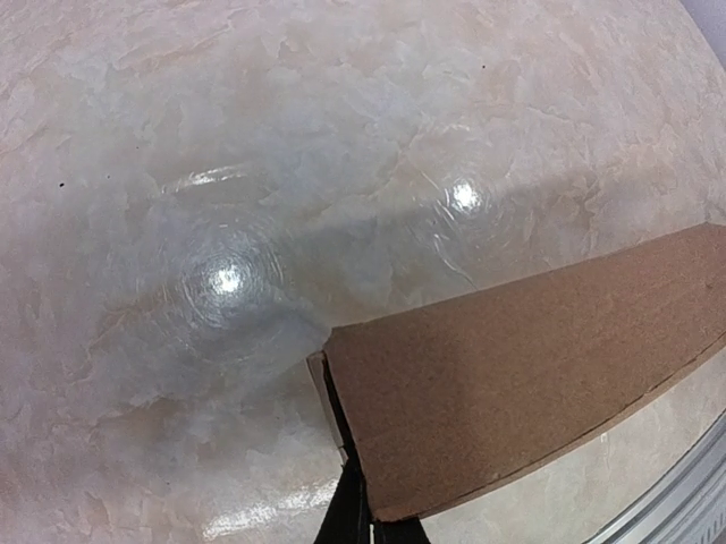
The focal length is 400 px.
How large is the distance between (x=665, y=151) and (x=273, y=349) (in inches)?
12.93

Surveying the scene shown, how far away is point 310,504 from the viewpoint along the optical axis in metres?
0.17

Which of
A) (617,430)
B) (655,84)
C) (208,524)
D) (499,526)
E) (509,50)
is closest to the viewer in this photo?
(208,524)

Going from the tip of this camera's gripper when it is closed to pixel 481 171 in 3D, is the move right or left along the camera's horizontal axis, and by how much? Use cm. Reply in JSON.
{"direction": "right", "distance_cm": 6.6}

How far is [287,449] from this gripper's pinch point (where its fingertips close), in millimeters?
96

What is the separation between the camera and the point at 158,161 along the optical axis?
7.34 inches

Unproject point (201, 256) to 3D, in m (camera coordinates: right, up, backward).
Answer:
(-0.079, 0.008, -0.184)

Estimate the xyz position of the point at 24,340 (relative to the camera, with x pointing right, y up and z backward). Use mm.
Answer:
(-182, -36, -159)

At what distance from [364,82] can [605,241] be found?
0.18 metres

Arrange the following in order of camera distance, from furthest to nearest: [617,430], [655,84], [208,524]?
[655,84] > [617,430] > [208,524]

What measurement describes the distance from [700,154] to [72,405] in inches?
19.84

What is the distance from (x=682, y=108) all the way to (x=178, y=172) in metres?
0.42

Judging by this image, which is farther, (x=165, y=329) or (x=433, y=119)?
(x=433, y=119)

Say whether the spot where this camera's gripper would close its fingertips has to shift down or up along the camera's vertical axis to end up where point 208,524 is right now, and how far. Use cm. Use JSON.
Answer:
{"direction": "down", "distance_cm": 7.5}

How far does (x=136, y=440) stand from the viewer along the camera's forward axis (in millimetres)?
164

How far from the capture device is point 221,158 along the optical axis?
193 millimetres

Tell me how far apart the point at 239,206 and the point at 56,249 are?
0.11 meters

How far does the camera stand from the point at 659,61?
0.912ft

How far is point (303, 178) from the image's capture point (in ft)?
0.65

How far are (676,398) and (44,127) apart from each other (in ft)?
1.51

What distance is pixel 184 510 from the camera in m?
0.16

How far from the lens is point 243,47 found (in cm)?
20.5

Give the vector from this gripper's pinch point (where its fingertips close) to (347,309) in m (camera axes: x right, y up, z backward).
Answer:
(-0.009, 0.033, -0.098)

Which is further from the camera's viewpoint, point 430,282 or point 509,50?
point 509,50

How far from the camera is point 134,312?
17.4cm

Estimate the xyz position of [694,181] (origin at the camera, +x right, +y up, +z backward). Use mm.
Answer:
(286, 79, -257)

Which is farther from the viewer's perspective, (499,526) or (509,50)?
(509,50)
